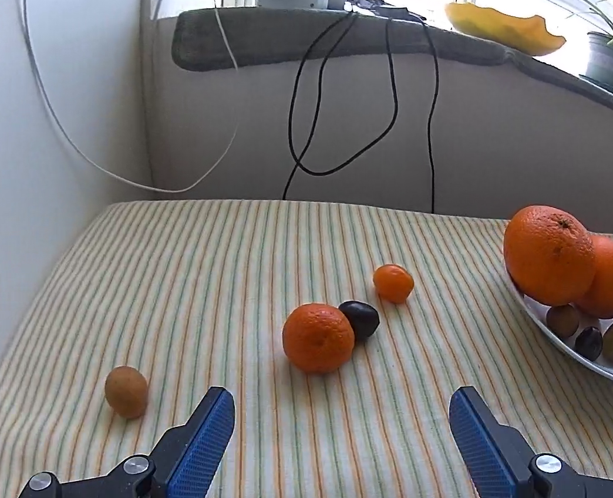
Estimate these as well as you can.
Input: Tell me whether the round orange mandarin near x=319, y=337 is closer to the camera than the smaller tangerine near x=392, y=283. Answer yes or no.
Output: yes
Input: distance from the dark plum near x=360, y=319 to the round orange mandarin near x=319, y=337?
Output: about 3.7 cm
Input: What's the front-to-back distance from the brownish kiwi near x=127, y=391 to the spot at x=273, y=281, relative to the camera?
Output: about 9.9 cm
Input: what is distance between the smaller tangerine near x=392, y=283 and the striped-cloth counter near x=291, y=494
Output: about 15.0 cm
